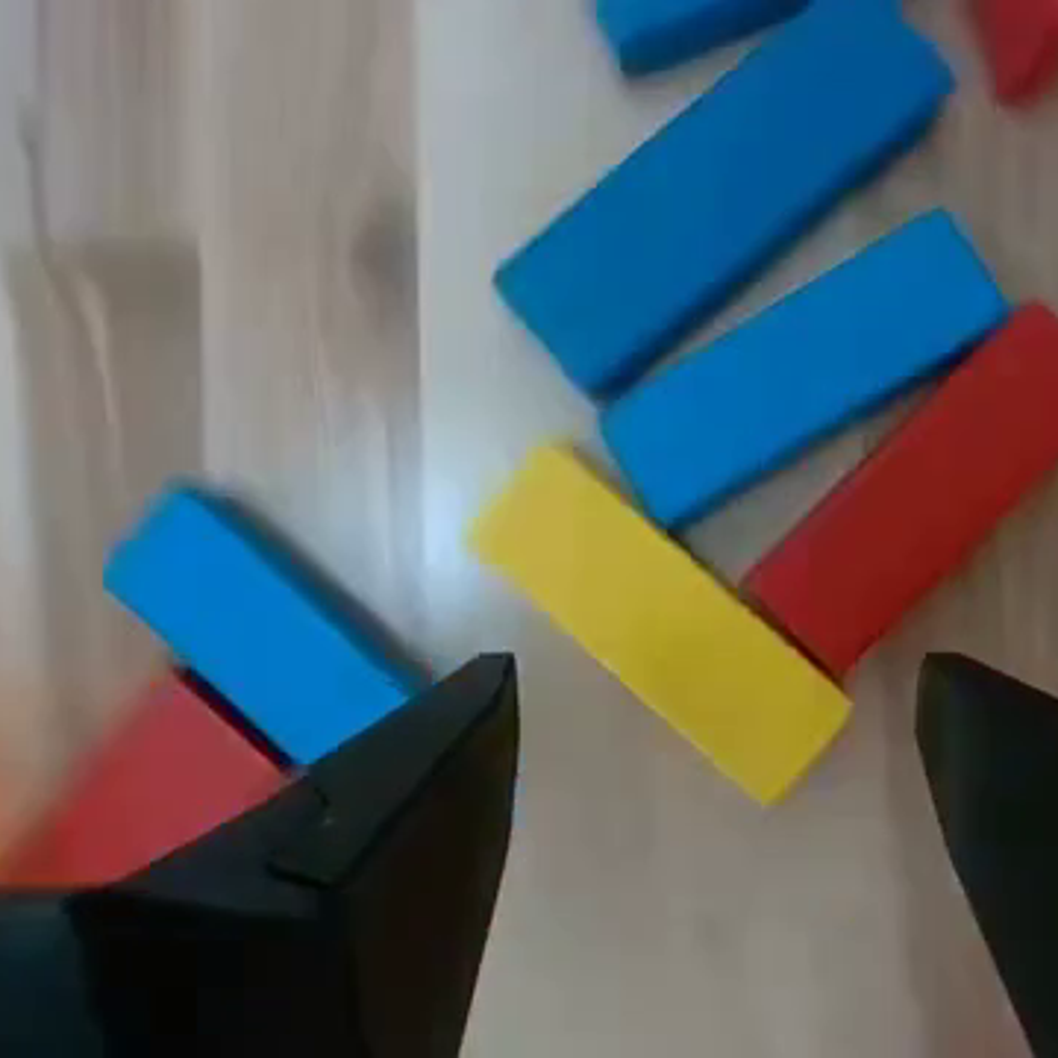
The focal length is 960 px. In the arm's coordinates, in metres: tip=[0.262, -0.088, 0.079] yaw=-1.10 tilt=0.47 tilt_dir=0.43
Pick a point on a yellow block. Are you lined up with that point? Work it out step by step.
Yellow block: at (659, 618)
Where the gripper would land: (680, 685)
Offset right in the picture ≈ -0.003 m
Offset up in the picture ≈ 0.012 m
Picture right, in the arm's axes = (cos(yaw), sin(yaw)) = (cos(-1.10), sin(-1.10)) = (0.454, -0.891)
Picture up, in the arm's axes = (-sin(yaw), cos(yaw)) = (0.891, 0.454)
Move = offset right × picture right + offset up × picture up = -0.003 × (0.454, -0.891) + 0.012 × (0.891, 0.454) = (0.009, 0.008) m
New position = tip + move = (0.262, -0.088) + (0.009, 0.008) = (0.271, -0.080) m
Distance to move = √(0.009² + 0.008²) = 0.012 m
Lined up (within 0.02 m)? 0.012 < 0.02, so yes
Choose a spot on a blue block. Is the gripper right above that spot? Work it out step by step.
Blue block: at (806, 360)
Where the gripper would land: (680, 685)
Offset right in the picture ≈ 0.022 m
Offset up in the picture ≈ 0.057 m
Picture right, in the arm's axes = (cos(yaw), sin(yaw)) = (cos(-1.10), sin(-1.10)) = (0.454, -0.891)
Picture up, in the arm's axes = (-sin(yaw), cos(yaw)) = (0.891, 0.454)
Move = offset right × picture right + offset up × picture up = 0.022 × (0.454, -0.891) + 0.057 × (0.891, 0.454) = (0.061, 0.006) m
New position = tip + move = (0.262, -0.088) + (0.061, 0.006) = (0.323, -0.082) m
Distance to move = √(0.061² + 0.006²) = 0.061 m
Lined up (within 0.02 m)? 0.061 ≥ 0.02, so no
